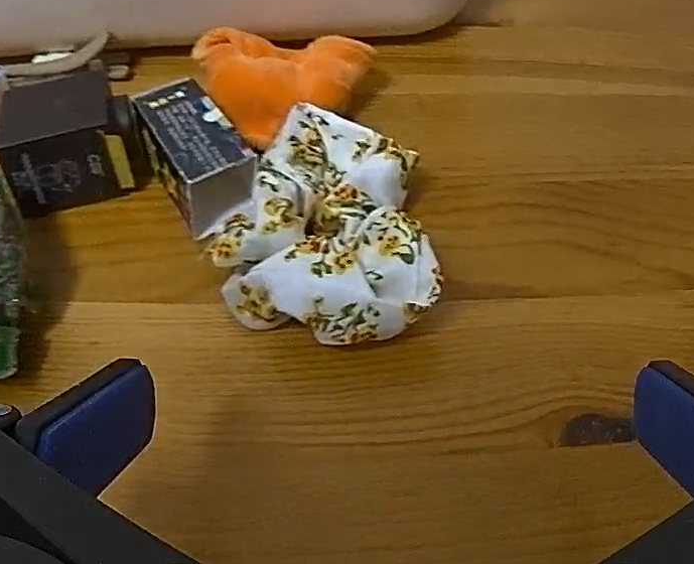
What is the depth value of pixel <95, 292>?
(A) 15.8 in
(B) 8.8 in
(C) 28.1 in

(B) 8.8 in

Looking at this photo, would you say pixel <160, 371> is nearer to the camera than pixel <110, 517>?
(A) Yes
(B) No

(B) No

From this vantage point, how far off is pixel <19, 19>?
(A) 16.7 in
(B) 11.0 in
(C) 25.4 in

(B) 11.0 in

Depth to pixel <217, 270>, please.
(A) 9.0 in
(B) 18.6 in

(A) 9.0 in

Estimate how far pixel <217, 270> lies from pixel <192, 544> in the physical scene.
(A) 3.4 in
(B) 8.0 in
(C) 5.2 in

(A) 3.4 in

